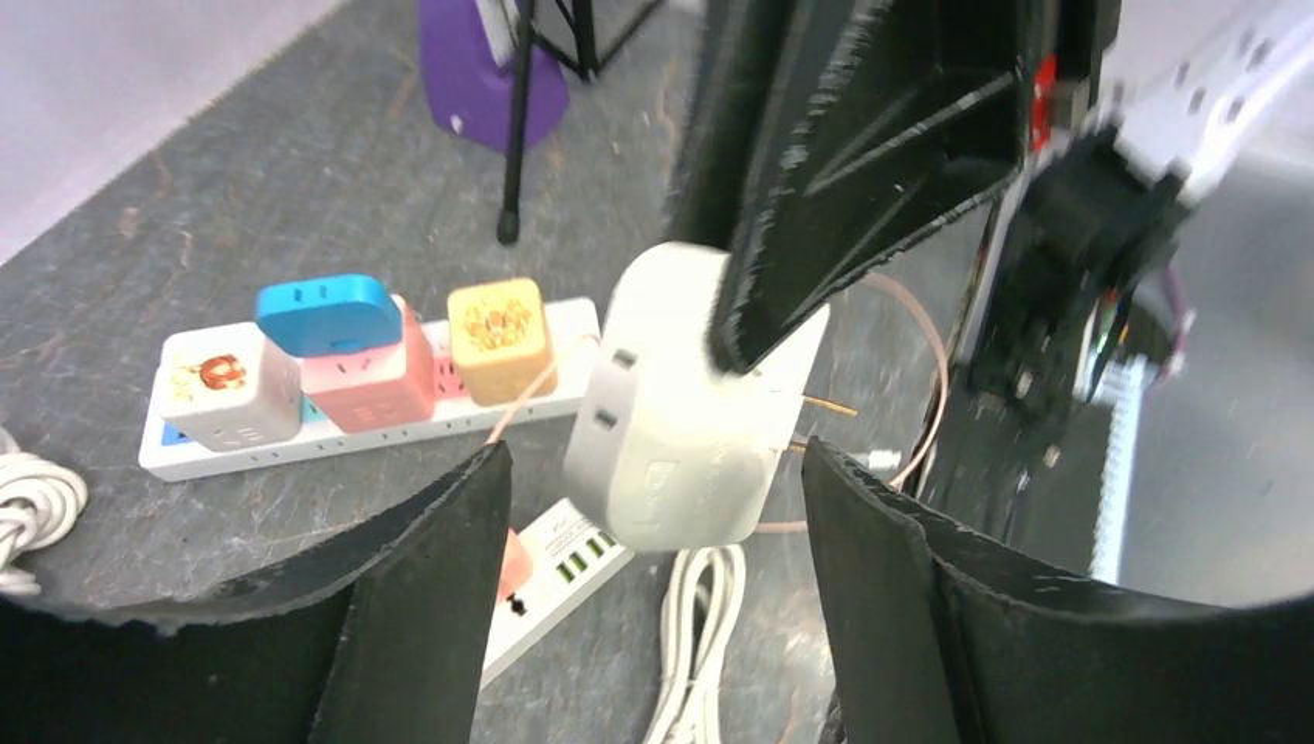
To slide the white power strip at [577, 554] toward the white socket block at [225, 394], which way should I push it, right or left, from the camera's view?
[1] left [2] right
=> [1]
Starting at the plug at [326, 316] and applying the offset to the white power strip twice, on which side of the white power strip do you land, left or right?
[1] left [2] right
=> [2]
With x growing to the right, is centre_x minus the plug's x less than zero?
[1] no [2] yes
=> [1]
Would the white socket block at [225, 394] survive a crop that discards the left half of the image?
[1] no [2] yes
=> [1]
